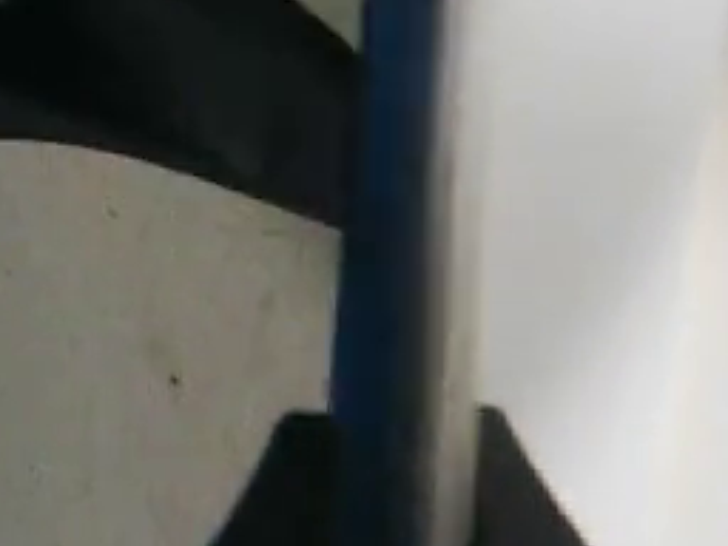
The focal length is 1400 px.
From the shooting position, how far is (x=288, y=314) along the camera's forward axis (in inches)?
13.68

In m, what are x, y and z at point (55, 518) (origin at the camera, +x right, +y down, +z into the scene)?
(-0.089, 0.070, 0.417)

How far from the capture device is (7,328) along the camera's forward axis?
467mm

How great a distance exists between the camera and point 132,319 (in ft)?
1.337

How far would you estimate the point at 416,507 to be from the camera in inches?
3.87

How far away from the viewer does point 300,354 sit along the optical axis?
1.117ft

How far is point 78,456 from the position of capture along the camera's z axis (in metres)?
0.414

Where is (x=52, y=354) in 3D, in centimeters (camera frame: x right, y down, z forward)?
(-9.6, 2.4, 43.9)

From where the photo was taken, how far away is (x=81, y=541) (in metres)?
0.403

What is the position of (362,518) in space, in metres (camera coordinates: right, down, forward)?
(0.000, 0.017, 0.097)

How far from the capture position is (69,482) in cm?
41.5

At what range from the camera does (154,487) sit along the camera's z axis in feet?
1.245
